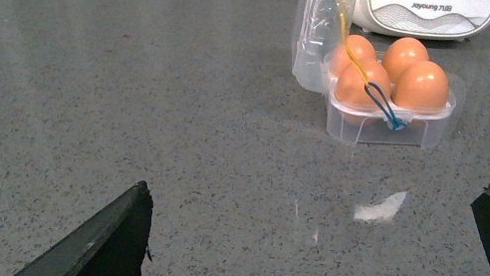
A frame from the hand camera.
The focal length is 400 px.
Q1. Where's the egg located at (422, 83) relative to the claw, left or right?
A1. Right.

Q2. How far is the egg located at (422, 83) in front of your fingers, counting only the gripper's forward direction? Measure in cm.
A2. Around 19.4 centimeters.

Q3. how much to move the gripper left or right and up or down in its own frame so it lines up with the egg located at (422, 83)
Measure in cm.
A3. Right by 10.2 centimeters / down by 6.1 centimeters.

